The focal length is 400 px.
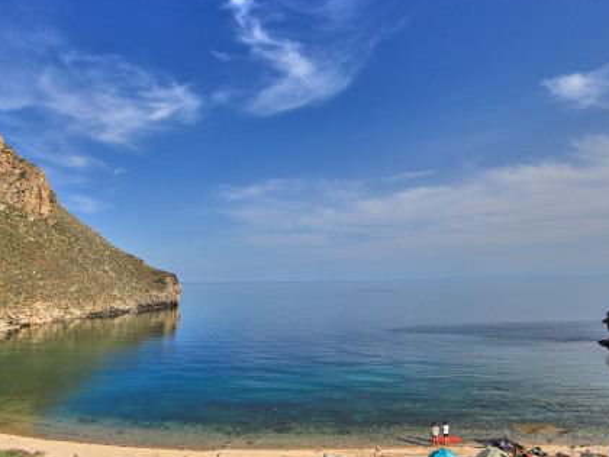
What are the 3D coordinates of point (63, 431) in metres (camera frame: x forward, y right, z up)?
(26.78, -15.64, -13.26)

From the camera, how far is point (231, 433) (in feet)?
89.0

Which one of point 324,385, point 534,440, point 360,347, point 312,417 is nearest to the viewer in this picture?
point 534,440

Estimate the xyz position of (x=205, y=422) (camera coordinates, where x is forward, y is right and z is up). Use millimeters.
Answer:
(28953, -7012, -13947)

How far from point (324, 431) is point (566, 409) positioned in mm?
20188

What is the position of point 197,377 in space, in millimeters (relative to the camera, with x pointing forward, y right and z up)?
(42633, -11072, -15767)

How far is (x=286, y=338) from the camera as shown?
72794 millimetres

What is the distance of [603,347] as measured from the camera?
201 feet

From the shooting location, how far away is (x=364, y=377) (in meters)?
42.1

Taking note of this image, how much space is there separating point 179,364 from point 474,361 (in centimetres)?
3688

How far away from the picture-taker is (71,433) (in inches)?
1047

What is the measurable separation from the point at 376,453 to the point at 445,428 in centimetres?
523

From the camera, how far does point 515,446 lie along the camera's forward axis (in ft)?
74.3

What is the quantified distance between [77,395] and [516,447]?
3446cm

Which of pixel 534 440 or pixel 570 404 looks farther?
pixel 570 404

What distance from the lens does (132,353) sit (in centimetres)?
5651

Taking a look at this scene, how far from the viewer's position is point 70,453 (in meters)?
21.9

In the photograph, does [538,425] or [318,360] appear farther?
[318,360]

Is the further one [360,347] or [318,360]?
[360,347]

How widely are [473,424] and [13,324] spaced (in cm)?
7719

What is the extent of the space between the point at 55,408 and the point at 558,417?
38.5 metres

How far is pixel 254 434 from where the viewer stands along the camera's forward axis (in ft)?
88.3

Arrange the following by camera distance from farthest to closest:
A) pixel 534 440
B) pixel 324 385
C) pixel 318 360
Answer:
pixel 318 360
pixel 324 385
pixel 534 440
